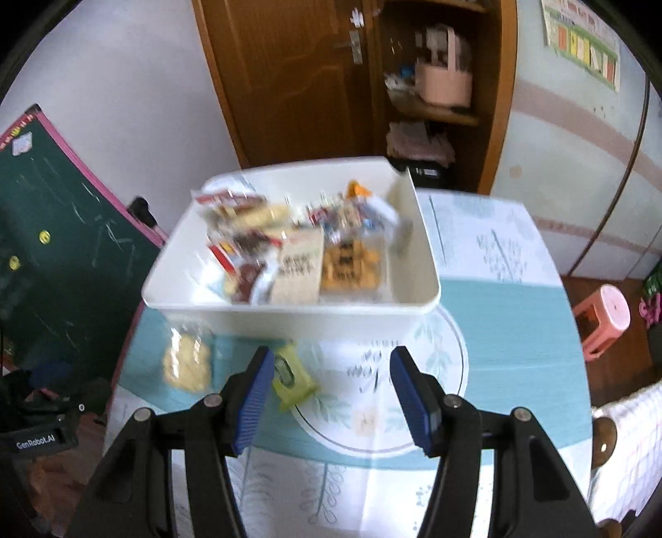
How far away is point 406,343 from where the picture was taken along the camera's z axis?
254 mm

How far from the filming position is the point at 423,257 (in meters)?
0.23

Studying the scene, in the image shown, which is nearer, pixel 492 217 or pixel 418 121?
pixel 492 217

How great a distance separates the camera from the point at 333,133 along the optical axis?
1.21 meters

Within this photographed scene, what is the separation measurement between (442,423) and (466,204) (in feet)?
1.33

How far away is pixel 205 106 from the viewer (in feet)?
3.11

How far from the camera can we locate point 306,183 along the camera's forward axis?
35.6 centimetres

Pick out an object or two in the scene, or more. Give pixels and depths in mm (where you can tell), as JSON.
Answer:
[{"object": "pink stool", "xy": [606, 318]}, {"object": "white bin", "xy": [289, 318], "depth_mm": 214}, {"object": "round white plate", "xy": [389, 385]}, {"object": "small green packet", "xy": [291, 379], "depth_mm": 231}]

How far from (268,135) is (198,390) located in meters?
1.44

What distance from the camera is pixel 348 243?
0.930ft

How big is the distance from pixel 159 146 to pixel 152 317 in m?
0.87

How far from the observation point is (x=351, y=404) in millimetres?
225

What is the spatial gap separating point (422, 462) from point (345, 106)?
140.4 centimetres

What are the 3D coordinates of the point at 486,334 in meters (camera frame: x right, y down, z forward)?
(0.176, 0.056, 0.245)

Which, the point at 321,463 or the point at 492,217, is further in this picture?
the point at 492,217

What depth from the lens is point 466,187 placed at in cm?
79.8

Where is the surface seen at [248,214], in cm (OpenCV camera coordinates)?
(-11.4, -9.6, 32.7)
